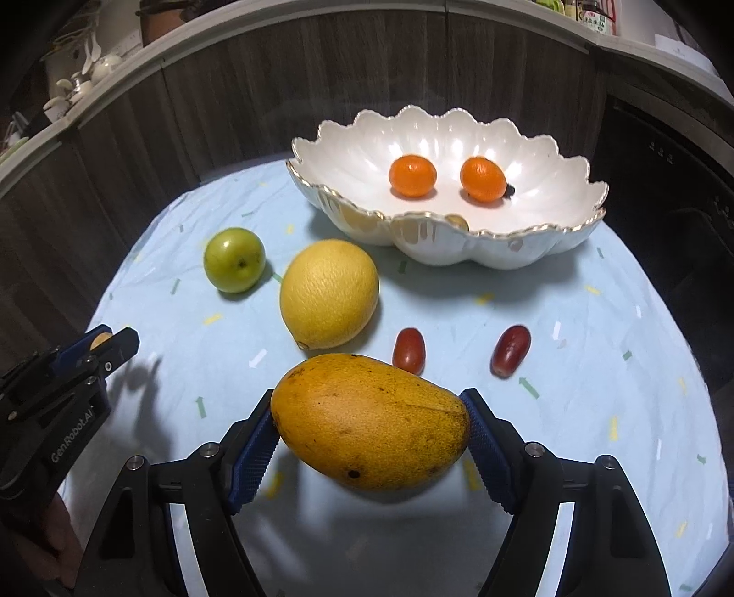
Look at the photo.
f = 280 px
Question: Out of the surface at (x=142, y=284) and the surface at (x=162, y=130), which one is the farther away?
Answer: The surface at (x=162, y=130).

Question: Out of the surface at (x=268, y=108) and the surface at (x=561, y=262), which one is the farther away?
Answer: The surface at (x=268, y=108).

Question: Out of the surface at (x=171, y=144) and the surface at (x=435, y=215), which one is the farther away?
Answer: The surface at (x=171, y=144).

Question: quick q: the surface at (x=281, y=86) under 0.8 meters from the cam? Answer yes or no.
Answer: Yes.

